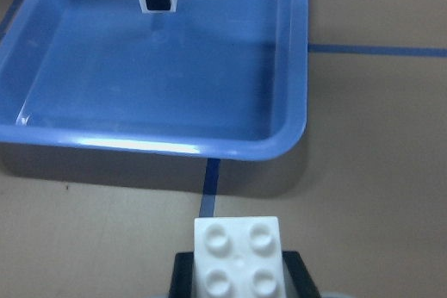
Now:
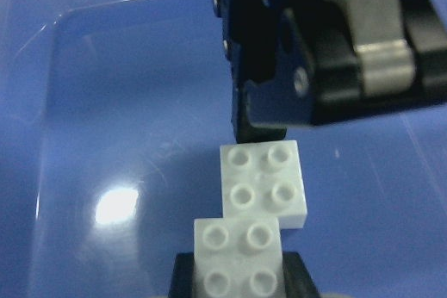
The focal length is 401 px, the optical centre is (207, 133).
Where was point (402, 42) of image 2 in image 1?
out of view
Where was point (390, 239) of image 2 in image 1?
[207, 32]
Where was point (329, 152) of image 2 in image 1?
[199, 2]
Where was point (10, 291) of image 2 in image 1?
[52, 23]
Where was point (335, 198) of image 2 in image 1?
[192, 17]
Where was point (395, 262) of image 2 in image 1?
[204, 39]
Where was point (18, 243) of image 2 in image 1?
[59, 10]
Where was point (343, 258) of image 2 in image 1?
[184, 35]
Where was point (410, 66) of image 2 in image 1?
out of view
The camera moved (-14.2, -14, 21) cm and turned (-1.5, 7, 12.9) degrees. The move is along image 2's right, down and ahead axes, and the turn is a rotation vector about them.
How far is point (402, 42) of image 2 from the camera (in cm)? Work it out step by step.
In image 1: out of view, so can't triangulate
Estimated depth ≈ 6.8 cm
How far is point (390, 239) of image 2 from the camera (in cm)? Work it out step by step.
In image 1: (207, 32)
Lens distortion: small
With the camera's turn undone = (207, 32) rotated by (1.5, -7, -12.9) degrees = (134, 28)
Disparity in x = 134 − 390 = -256 px
Pixels from centre = 134 − 207 = -73 px
Depth = (focal length × move right − pixels from centre × move ahead) ÷ disparity = (401 × (-14.2) − (-73) × 21) ÷ (-256) = (-5694.2 − (-1533)) ÷ (-256) = -4161.2 ÷ (-256) = 16.3 cm
